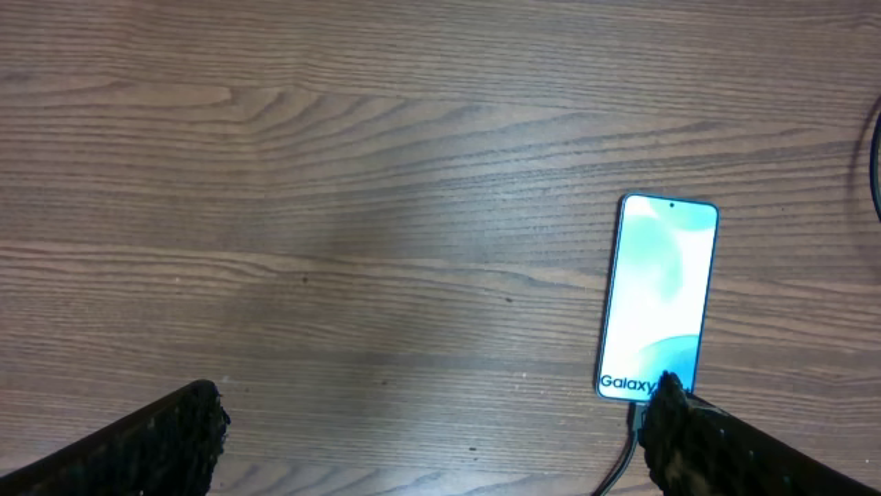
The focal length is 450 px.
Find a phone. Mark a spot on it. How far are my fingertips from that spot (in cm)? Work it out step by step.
Where the fingertips would meet: at (437, 407), depth ≈ 9.5 cm
Phone: at (668, 226), depth ≈ 33.8 cm
Forward = object depth − fingertip depth = 33.8 − 9.5 = 24.3 cm
Right of the fingertips ≈ 17.3 cm
Down from the fingertips ≈ -5.1 cm
Distance = √(forward² + right² + down²) = √(24.3² + 17.3² + (-5.1)²) = 30.3 cm
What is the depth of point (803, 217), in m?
0.350
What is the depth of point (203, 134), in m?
0.336
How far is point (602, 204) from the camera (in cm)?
34.5
